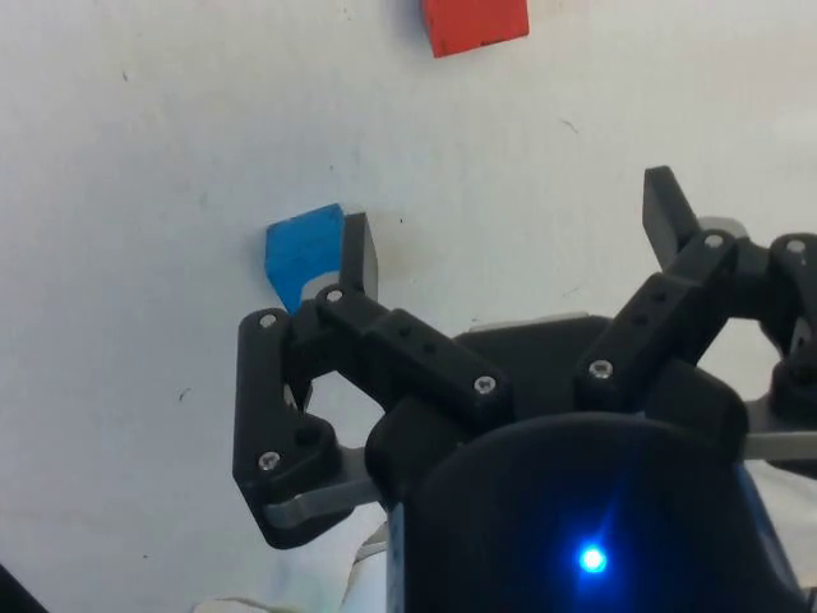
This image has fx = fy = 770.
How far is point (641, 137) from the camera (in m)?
0.489
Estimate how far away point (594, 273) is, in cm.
55.6
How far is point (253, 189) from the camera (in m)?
0.482
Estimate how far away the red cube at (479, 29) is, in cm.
37.8
